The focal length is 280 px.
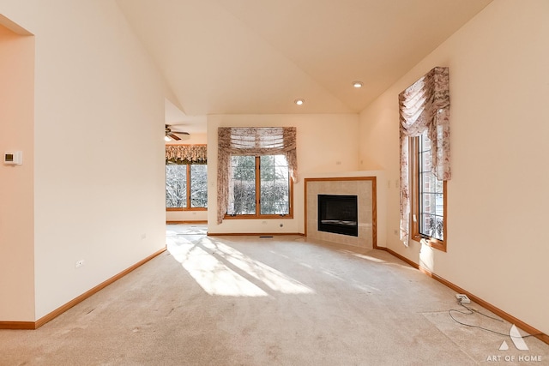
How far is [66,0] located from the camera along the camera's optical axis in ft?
9.04

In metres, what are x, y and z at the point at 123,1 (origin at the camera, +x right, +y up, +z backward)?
(-2.03, 2.44, -3.72)

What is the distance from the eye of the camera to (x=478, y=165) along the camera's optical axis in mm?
2766

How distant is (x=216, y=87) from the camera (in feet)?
18.0

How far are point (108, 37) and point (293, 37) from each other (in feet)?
8.24

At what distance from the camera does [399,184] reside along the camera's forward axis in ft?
14.7

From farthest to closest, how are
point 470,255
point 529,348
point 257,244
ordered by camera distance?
point 257,244, point 470,255, point 529,348

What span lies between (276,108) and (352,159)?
2094 millimetres

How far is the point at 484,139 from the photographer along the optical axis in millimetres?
2691

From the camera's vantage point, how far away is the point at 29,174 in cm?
234

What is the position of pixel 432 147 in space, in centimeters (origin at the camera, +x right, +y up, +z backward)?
(187, 43, -327)

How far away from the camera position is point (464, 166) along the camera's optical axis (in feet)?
9.71

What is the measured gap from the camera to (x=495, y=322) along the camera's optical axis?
2365 millimetres

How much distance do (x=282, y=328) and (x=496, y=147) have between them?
8.26 ft

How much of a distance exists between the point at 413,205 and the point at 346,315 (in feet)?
7.59

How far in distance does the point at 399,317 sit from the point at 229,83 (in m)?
4.76

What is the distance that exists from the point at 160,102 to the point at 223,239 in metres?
3.04

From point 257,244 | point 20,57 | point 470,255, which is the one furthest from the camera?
point 257,244

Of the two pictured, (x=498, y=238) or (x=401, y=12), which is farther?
(x=401, y=12)

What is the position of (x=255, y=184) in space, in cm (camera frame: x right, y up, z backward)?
(-46, -4, -660)

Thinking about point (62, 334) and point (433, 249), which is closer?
point (62, 334)

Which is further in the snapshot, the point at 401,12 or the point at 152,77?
the point at 152,77

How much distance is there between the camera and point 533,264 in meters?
2.17
